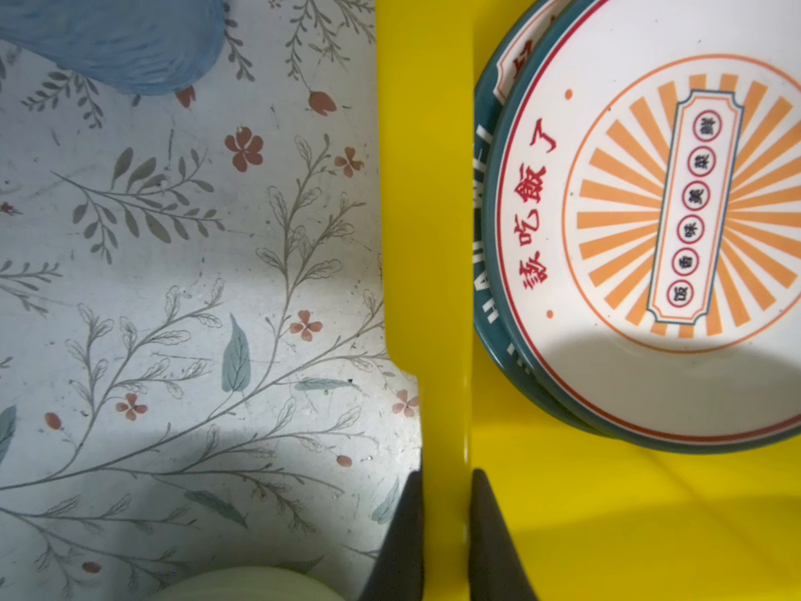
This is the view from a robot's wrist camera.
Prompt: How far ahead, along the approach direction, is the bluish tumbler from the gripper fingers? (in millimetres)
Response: 76

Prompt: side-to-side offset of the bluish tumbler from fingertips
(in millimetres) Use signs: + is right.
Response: -98

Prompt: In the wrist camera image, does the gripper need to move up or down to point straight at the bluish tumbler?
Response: up

